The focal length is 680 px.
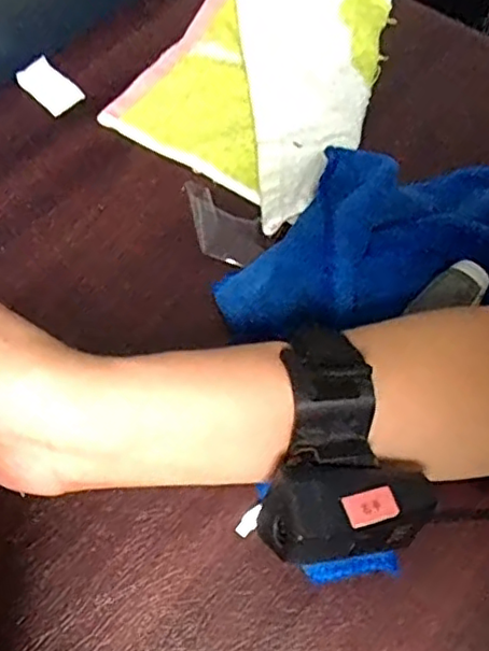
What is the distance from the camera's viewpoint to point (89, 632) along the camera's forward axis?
0.319 meters

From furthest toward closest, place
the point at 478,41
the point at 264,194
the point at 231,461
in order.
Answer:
the point at 478,41
the point at 264,194
the point at 231,461

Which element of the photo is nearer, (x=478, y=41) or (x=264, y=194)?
(x=264, y=194)

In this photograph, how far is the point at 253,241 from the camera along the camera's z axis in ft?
1.436

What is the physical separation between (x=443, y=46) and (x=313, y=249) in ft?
1.071

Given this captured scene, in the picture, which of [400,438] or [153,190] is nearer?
[400,438]

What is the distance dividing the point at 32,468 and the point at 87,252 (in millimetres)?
219

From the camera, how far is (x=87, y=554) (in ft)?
1.112

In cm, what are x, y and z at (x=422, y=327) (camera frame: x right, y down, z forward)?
(7.9, 0.1, 30.2)

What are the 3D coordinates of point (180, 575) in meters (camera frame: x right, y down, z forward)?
(-0.032, 0.125, 0.333)

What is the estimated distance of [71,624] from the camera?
12.65 inches

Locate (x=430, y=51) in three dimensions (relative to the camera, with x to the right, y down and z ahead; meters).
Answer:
(0.164, -0.242, 0.612)

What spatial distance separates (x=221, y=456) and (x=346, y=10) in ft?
1.323

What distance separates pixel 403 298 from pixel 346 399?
0.365 feet

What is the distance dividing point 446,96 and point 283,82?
21.6 centimetres

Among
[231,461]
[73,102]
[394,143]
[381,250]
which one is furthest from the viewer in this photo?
[394,143]

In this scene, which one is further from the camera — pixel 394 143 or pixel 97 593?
pixel 394 143

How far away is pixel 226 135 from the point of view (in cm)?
48.7

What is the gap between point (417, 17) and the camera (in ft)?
1.956

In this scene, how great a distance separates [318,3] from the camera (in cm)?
53.4

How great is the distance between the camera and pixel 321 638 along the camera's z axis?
31.7 cm

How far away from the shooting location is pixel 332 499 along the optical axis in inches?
10.09

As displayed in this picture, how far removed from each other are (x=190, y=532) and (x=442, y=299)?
179 mm
